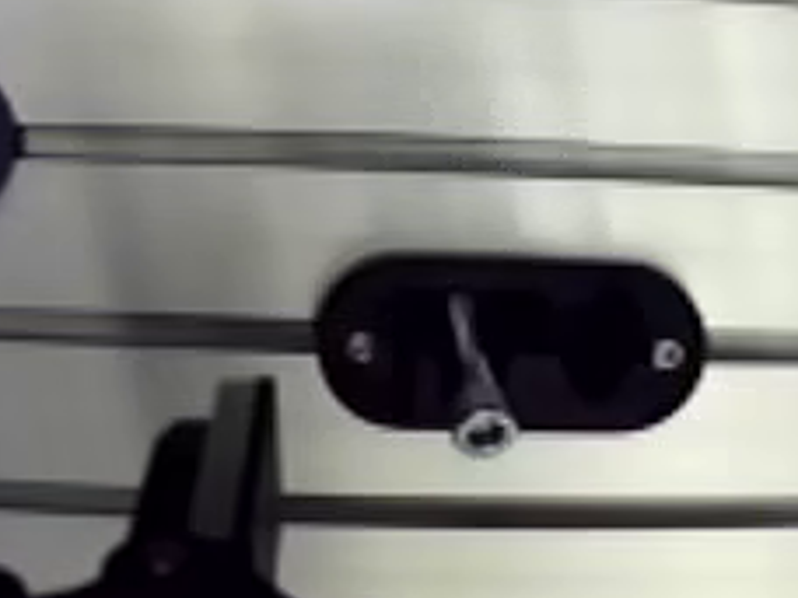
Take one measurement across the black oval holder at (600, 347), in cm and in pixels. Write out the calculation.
Real size: about 10.2 cm
Edge pixels: (316, 349), (705, 349)
Apparent size = 705 - 316 = 389 px
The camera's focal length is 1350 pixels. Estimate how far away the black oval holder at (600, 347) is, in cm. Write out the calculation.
Distance = focal length * real size / apparent size = 1350 * 10.2 / 389 = 35.4 cm
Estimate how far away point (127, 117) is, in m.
0.345
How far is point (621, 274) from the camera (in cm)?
35.1
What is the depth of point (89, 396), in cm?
36.0
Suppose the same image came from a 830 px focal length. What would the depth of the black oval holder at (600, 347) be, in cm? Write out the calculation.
Distance = focal length * real size / apparent size = 830 * 10.2 / 389 = 21.8 cm
